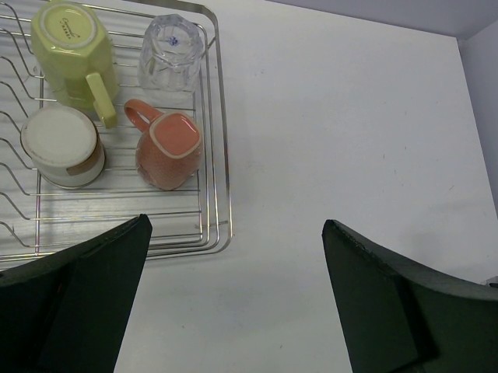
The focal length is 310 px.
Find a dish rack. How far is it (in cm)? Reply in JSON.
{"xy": [45, 217], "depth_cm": 37.6}
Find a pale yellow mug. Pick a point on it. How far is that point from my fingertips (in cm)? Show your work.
Where the fingertips would meet: at (235, 224), depth ≈ 14.9 cm
Pale yellow mug: at (71, 44), depth ≈ 29.0 cm
Forward = object depth - fingertip depth = 29.0 - 14.9 = 14.1 cm
Right of the fingertips ≈ -16.4 cm
Down from the fingertips ≈ -15.7 cm
Distance = sqrt(forward^2 + right^2 + down^2) = sqrt(14.1^2 + (-16.4)^2 + (-15.7)^2) = 26.7 cm
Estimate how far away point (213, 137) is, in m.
0.470
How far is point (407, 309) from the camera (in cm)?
7.1
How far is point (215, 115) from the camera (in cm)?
47.8
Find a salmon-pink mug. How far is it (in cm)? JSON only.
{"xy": [168, 155], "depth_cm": 31.3}
